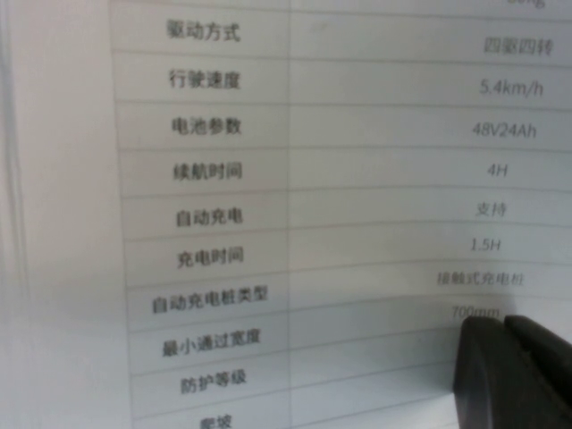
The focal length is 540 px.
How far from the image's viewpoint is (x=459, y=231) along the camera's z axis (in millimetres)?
103

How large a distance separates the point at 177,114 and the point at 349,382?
63 mm

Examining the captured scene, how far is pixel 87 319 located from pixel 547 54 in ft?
0.32

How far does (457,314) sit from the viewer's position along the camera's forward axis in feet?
0.36

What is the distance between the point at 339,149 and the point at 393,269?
26 millimetres

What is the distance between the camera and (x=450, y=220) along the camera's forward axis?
4.03 inches

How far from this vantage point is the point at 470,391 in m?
0.10

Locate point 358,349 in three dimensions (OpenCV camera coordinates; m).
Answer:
(0.015, 0.026, 0.109)

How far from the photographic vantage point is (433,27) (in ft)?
0.31

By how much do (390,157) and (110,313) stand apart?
59mm

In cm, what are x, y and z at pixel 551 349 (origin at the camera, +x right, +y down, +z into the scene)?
(4.7, 2.2, 9.5)

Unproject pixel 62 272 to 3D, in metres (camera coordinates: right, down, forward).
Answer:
(-0.039, 0.009, 0.097)

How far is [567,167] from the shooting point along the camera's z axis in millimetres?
103

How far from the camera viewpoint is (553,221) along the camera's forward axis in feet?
0.35

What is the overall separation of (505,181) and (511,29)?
2.7 centimetres

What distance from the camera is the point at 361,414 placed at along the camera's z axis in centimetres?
11.1

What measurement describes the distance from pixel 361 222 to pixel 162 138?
3.9 cm

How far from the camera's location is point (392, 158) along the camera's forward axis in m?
0.10
